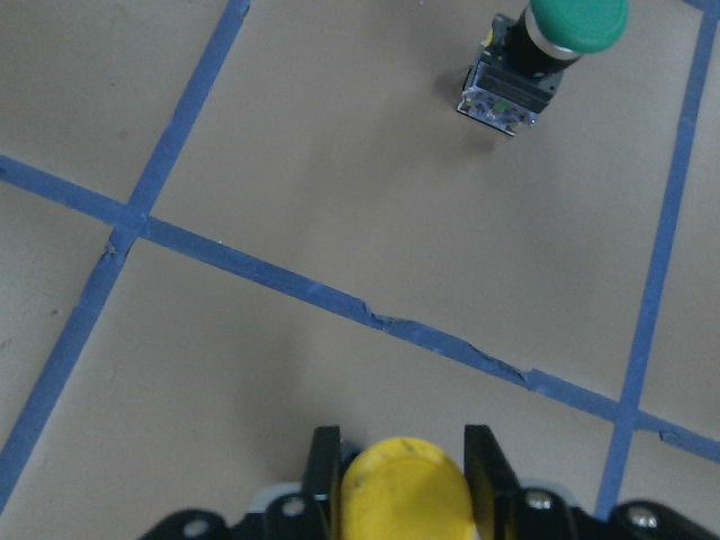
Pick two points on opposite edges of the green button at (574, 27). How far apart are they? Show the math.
True size ~ 3.1 cm
Endpoints: (538, 27), (624, 27)
Size in pixels = 624 - 538 = 86 px
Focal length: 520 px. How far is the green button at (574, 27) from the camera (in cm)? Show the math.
Distance = focal length * true size / size in pixels = 520 * 3.1 / 86 = 18.7 cm
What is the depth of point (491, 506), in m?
0.124
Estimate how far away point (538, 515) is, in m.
0.107
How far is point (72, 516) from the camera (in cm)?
19.4
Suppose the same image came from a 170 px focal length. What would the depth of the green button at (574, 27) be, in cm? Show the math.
Distance = focal length * true size / size in pixels = 170 * 3.1 / 86 = 6.1 cm
